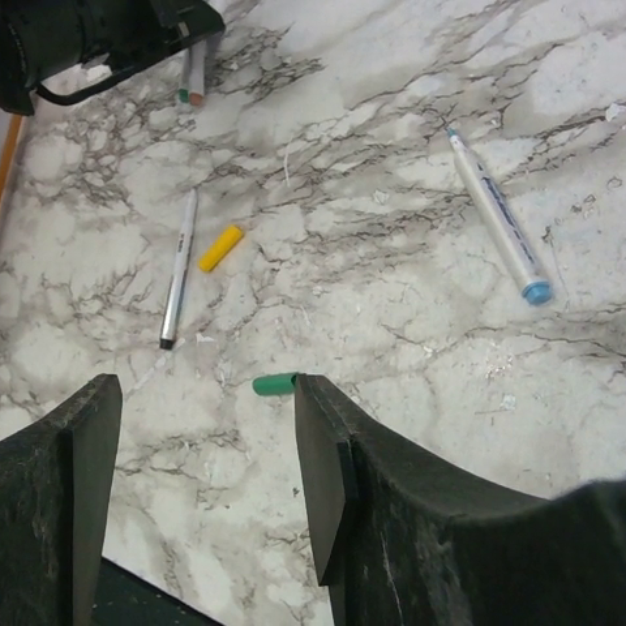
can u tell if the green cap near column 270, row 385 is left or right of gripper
Going by the photo, right.
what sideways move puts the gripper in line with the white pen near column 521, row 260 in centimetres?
From here, 14.9cm right.
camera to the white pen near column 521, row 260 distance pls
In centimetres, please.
It's about 27.7cm away.
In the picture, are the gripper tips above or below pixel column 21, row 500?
The gripper tips appear above pixel column 21, row 500 in the picture.
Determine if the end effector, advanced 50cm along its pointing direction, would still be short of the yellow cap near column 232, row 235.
No
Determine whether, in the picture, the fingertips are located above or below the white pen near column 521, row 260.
In the picture, the fingertips are below the white pen near column 521, row 260.
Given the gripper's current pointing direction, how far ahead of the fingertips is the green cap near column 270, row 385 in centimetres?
Roughly 11.3cm.
